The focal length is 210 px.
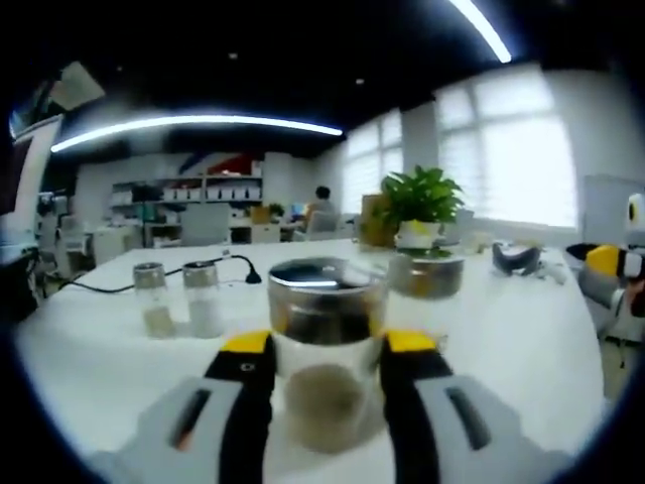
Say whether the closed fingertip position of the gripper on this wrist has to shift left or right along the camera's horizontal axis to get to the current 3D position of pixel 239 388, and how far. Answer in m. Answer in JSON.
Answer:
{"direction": "left", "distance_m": 0.030}

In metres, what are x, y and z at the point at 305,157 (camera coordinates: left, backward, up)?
(0.617, -5.380, 2.212)

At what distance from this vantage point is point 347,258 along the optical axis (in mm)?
712

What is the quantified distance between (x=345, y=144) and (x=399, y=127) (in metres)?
1.63

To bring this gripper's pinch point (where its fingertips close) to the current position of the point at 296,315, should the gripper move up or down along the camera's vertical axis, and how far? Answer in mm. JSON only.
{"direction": "up", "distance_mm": 23}

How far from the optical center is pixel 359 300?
0.07 meters

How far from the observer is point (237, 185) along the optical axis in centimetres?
454.8

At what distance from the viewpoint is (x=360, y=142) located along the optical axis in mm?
3748

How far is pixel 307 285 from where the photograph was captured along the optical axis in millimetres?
75

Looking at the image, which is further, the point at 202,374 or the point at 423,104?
the point at 423,104

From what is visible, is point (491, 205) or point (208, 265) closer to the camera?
point (208, 265)

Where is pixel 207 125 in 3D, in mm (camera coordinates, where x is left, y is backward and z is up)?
(2697, -3597, 2530)

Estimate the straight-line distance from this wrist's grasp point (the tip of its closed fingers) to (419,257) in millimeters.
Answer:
72

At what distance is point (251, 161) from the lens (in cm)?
472.4

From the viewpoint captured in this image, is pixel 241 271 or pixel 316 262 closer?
pixel 316 262

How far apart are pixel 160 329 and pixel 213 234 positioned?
1.58 metres

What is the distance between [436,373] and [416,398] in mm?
15

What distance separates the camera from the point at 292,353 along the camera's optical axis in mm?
77

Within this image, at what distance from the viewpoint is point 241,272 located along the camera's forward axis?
0.50m

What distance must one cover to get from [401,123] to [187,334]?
3.44 meters

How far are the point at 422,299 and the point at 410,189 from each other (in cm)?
75.6

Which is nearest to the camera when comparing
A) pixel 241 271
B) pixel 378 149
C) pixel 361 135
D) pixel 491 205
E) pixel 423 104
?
pixel 241 271

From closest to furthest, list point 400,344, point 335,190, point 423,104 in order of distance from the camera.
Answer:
point 400,344
point 423,104
point 335,190

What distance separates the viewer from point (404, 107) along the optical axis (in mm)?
2611

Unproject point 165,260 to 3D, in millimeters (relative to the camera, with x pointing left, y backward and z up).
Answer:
(557, -559, -72)

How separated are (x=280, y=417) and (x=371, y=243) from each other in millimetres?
931

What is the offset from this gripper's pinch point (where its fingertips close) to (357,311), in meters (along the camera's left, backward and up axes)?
(-0.013, 0.051, 0.025)
